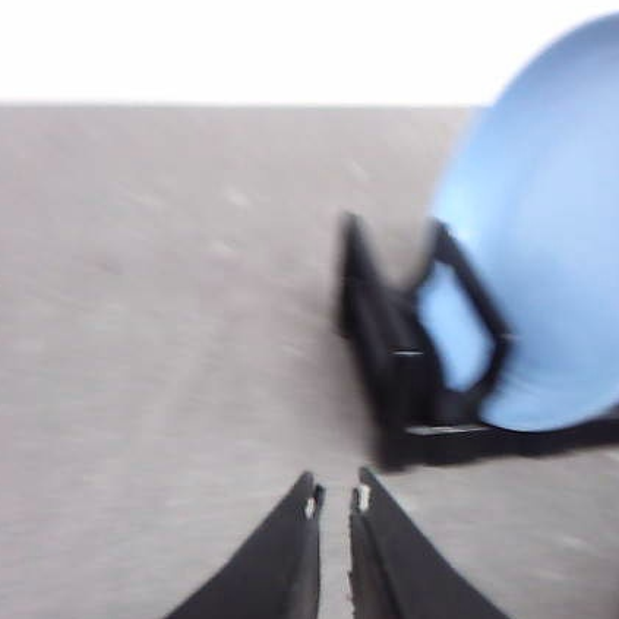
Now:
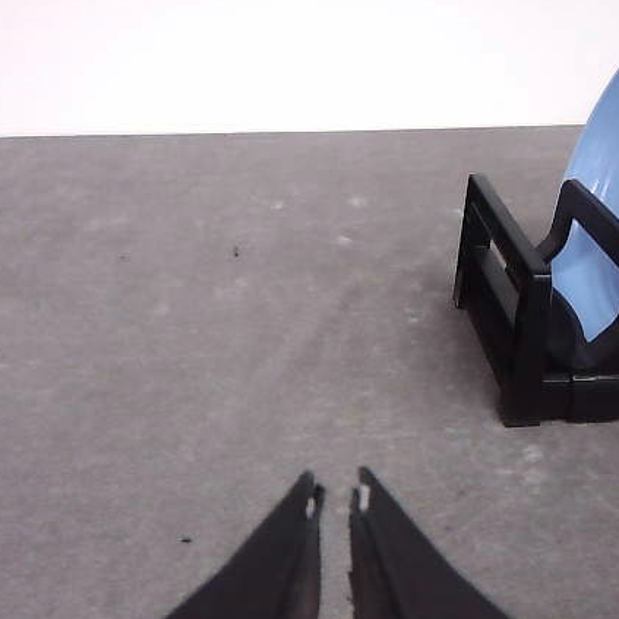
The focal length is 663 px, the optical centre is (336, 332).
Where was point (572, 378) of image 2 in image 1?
[442, 429]
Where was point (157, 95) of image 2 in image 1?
[11, 60]
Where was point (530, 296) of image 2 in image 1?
[405, 370]
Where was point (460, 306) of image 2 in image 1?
[343, 335]
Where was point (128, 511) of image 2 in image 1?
[8, 603]
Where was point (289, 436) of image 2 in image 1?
[173, 500]
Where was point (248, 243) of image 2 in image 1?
[121, 254]
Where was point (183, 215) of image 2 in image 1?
[49, 217]
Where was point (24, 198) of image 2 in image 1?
out of view
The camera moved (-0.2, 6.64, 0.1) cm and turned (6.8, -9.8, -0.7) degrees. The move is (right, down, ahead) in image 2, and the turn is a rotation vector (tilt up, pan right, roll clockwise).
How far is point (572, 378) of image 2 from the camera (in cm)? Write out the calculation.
Match in image 1: (442, 429)
Lens distortion: small
Without the rotation = (442, 429) rotated by (-6.8, 9.8, 0.7) degrees = (566, 520)
Shift in y = 520 - 378 = 142 px
Pixels from centre = 520 - 332 = 188 px
Depth = (focal length * move down - pixels from centre * move ahead) / shift = (663 * 6.64 - 188 * 0.1) / 142 = (4402.32 - 18.8) / 142 = 4383.52 / 142 = 30.9 cm
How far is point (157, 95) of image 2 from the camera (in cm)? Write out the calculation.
Match in image 1: (11, 60)
Lens distortion: small
Without the rotation = (11, 60) rotated by (-6.8, 9.8, 0.7) degrees = (154, 159)
Shift in y = 159 - 95 = 64 px
Pixels from centre = 159 - 332 = -173 px
Depth = (focal length * move down - pixels from centre * move ahead) / shift = (663 * 6.64 - (-173) * 0.1) / 64 = (4402.32 - (-17.3)) / 64 = 4419.62 / 64 = 69.1 cm
